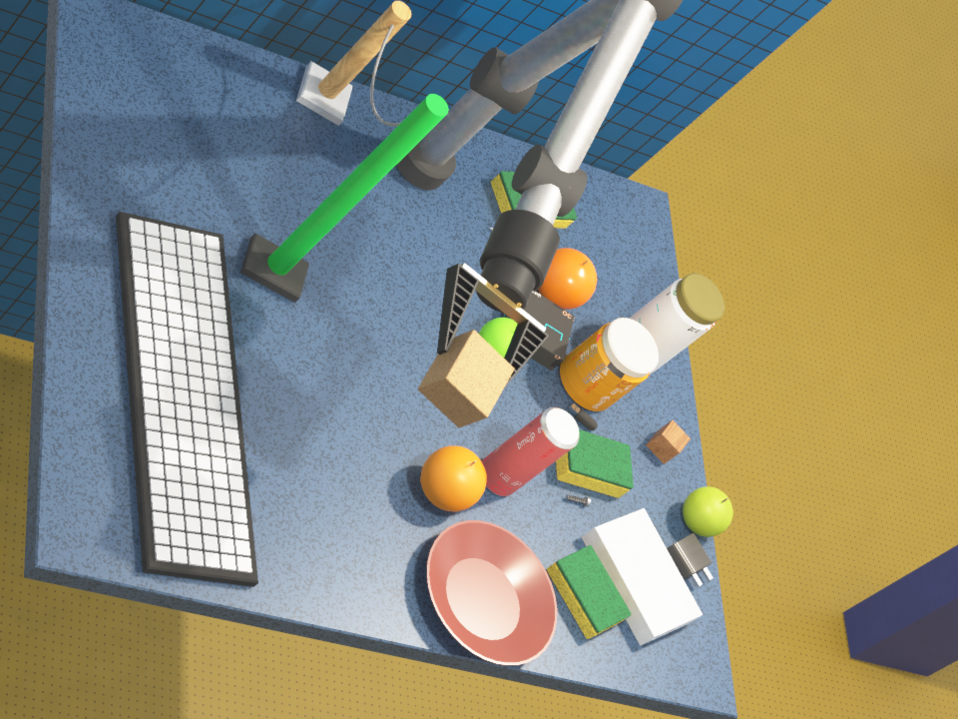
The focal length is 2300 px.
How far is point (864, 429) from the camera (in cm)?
455.8
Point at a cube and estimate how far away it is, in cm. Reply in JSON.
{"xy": [668, 441], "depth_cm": 284.4}
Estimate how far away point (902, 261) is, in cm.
490.7
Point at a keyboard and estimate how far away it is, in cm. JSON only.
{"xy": [185, 403], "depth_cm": 246.2}
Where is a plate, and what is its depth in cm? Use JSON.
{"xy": [492, 592], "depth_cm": 259.8}
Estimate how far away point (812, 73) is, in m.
5.054
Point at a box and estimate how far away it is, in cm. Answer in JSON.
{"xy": [644, 575], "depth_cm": 271.2}
